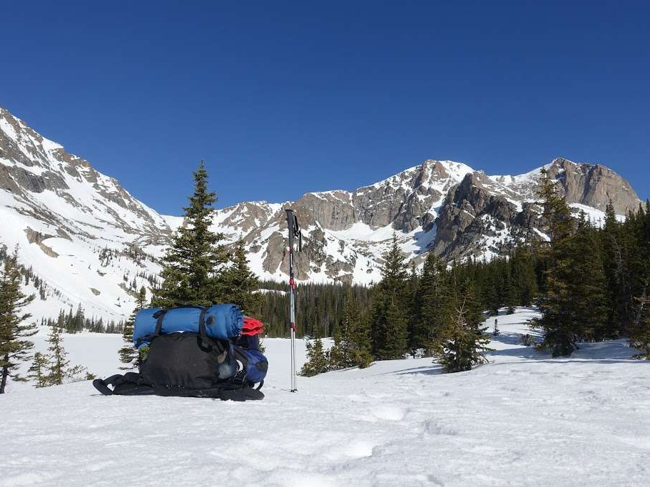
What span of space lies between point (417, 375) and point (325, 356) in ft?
82.4

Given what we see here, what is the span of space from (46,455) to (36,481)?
2.18 ft

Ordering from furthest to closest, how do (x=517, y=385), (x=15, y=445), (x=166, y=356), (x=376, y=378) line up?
(x=376, y=378) > (x=517, y=385) > (x=166, y=356) > (x=15, y=445)

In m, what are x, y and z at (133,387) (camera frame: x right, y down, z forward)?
(-3.05, 2.31, 6.48)

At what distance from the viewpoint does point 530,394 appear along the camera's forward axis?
22.5 feet

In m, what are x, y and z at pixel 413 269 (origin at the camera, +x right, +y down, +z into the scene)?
(16.41, 4.95, 75.12)

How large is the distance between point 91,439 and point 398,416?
346cm

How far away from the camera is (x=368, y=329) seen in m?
38.6

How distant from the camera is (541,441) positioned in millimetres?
3711

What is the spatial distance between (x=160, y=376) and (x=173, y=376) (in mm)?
265

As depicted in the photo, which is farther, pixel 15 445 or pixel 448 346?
pixel 448 346

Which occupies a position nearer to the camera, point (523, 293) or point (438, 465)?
point (438, 465)

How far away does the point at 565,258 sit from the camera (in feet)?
70.1

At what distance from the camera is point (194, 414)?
4.85m

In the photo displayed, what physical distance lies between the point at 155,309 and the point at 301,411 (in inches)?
120

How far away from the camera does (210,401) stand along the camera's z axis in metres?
5.87

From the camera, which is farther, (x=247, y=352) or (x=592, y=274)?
(x=592, y=274)

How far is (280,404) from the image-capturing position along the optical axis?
5.76 metres

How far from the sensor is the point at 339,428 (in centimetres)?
423

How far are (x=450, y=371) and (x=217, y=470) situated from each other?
10866mm

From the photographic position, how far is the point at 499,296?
77.2 meters

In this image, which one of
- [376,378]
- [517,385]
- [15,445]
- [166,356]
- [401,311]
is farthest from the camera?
[401,311]

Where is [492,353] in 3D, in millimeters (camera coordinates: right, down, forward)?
(9928, 6524, 23939)
